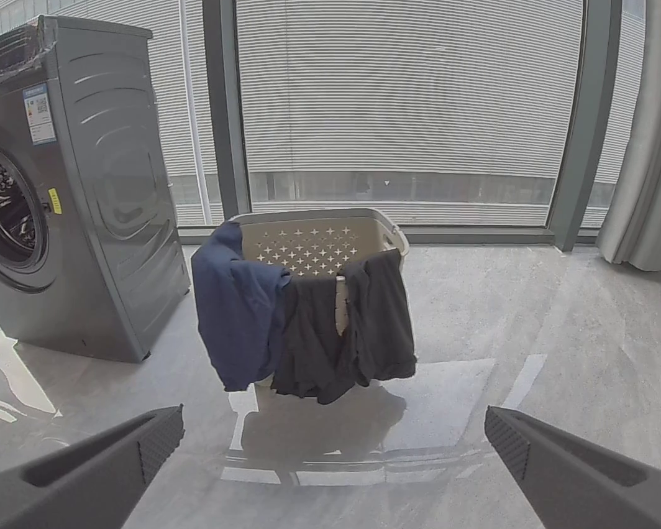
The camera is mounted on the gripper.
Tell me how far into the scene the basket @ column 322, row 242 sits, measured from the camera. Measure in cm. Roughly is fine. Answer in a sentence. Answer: The basket @ column 322, row 242 sits about 82 cm away.
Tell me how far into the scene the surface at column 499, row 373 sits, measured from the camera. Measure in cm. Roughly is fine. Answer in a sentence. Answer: The surface at column 499, row 373 sits about 76 cm away.
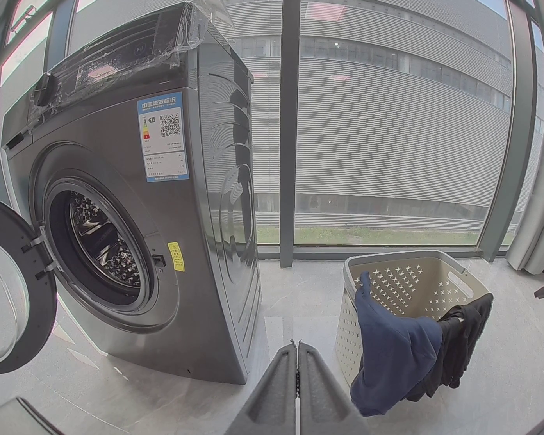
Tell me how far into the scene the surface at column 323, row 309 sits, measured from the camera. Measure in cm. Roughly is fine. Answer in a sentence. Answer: The surface at column 323, row 309 sits about 78 cm away.
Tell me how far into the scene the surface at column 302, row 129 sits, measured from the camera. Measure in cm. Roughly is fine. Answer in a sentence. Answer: The surface at column 302, row 129 sits about 95 cm away.
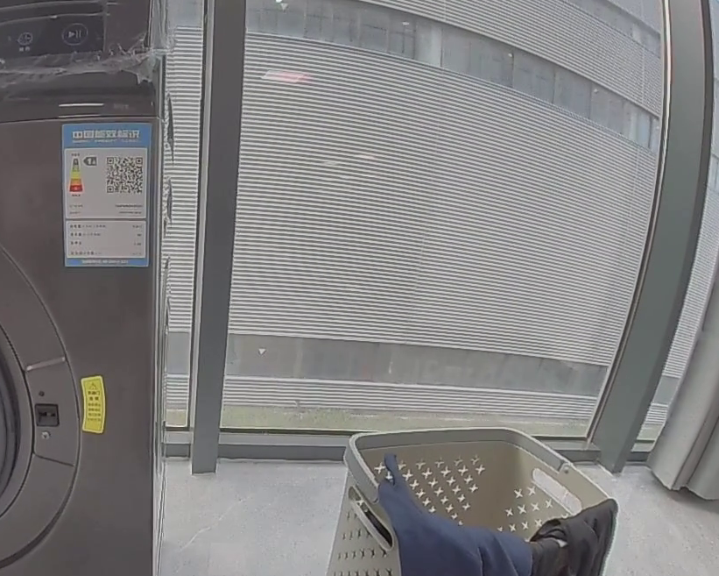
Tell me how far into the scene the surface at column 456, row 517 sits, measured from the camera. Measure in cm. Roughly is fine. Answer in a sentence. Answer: The surface at column 456, row 517 sits about 81 cm away.
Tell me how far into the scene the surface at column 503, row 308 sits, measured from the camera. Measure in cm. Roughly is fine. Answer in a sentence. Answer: The surface at column 503, row 308 sits about 148 cm away.
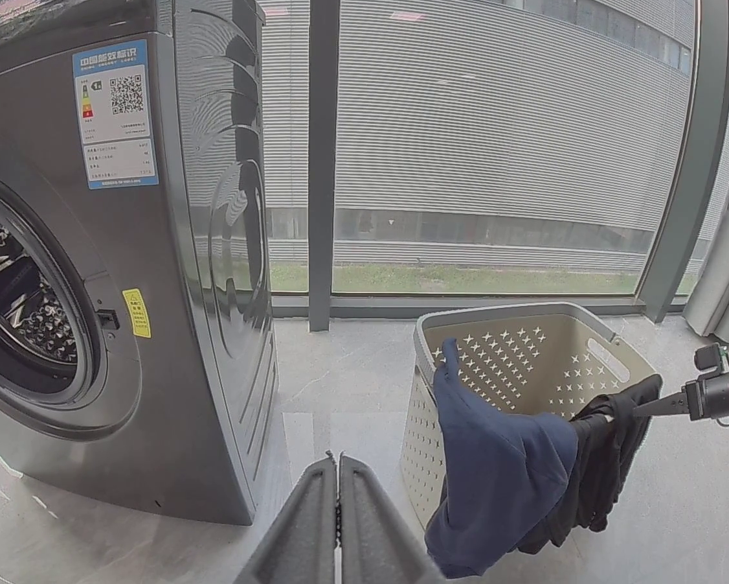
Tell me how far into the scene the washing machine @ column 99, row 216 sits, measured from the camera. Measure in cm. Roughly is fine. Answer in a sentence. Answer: The washing machine @ column 99, row 216 sits about 23 cm away.
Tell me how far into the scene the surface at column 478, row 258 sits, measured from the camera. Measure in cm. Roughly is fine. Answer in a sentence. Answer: The surface at column 478, row 258 sits about 120 cm away.
